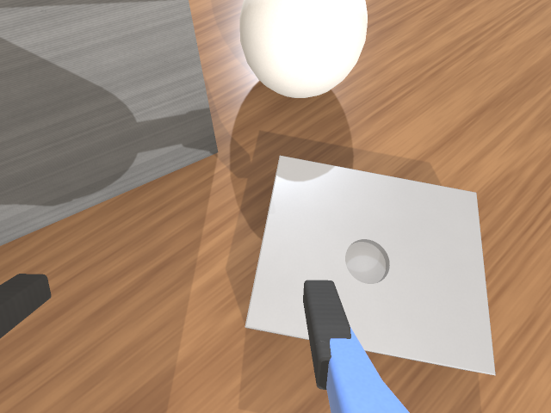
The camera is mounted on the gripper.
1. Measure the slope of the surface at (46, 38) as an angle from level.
approx. 90°
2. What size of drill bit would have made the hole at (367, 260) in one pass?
approx. 2cm
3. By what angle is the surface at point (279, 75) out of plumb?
approx. 1°
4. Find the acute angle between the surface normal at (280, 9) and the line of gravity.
approx. 48°
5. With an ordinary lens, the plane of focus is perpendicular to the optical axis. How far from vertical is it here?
approx. 67°
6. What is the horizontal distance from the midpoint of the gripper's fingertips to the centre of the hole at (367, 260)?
approx. 8cm
